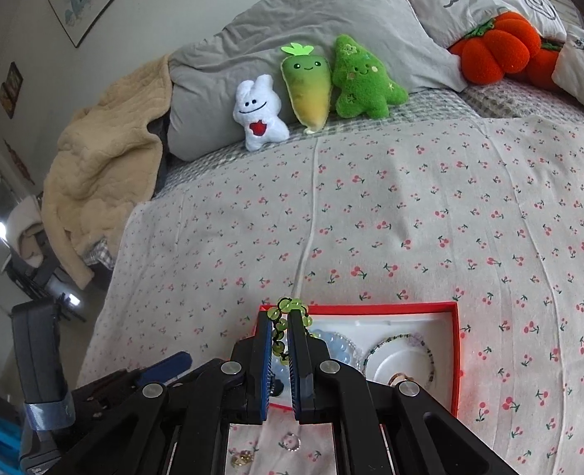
Q: Measure the surface at <203, 273> to the surface at <374, 319>, straight line. Measure in millimetres. A rough figure will do. Just the number.
A: 269
Q: Work out how far the surface at <143, 109> is from the camera's viewpoint. Measure in millimetres. A rough figure will do. Just the number.
A: 712
Q: From the surface at <411, 267>, how far is the surface at <129, 188> in millimetres? A rough figure will do. Just the number.
A: 840
Q: Estimate the real-world distance between the surface at <442, 200> and the surface at <143, 109>. Measure in millimetres. A rough figure will do. Just the number.
A: 925
Q: Checking: how far is the surface at <304, 295> from my camera right now in millimetres? A rough figure will do. Just the number.
A: 284
